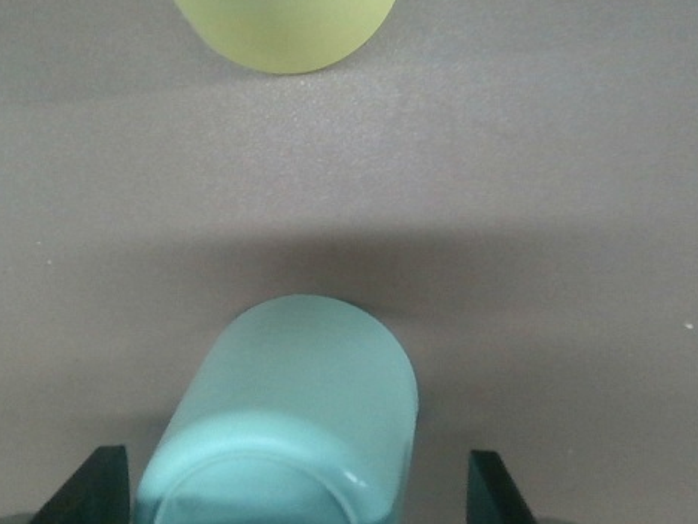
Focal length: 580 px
> What's the camera depth reading for the cup at pixel (287,462)?
The depth is 113 millimeters.
> Looking at this photo, is point (307,170) farther from the camera than point (188,517)? Write 1 for yes and 0 for no.
1
> What depth would a depth sensor at the camera report for point (534,462)?
Around 200 millimeters.
